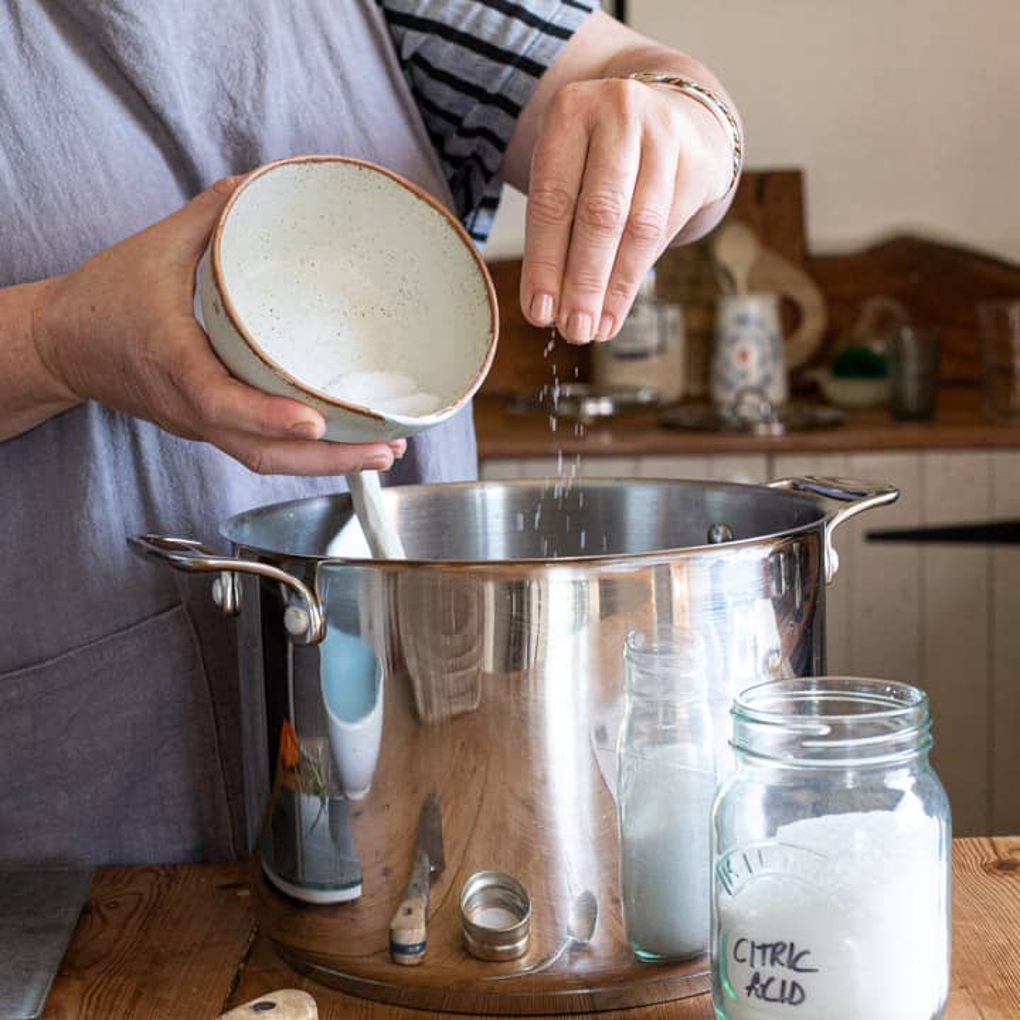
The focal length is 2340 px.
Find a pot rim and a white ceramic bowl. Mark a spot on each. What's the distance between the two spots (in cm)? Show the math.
Pot rim: pixel (539, 563), depth ≈ 94.2 cm
White ceramic bowl: pixel (347, 292), depth ≈ 114.2 cm
Offset across the image ≈ 15.7 cm
Depth offset = 114.2 - 94.2 = 20.0 cm
Straight-line distance = sqrt(offset across the image^2 + depth offset^2) = sqrt(15.7^2 + 20.0^2) = 25.4 cm
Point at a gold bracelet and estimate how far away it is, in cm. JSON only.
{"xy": [709, 105], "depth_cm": 118.0}
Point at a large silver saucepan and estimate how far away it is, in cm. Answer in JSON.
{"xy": [490, 706], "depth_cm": 96.0}
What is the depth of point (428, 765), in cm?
97.1
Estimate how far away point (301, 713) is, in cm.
100.2
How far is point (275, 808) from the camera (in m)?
1.027
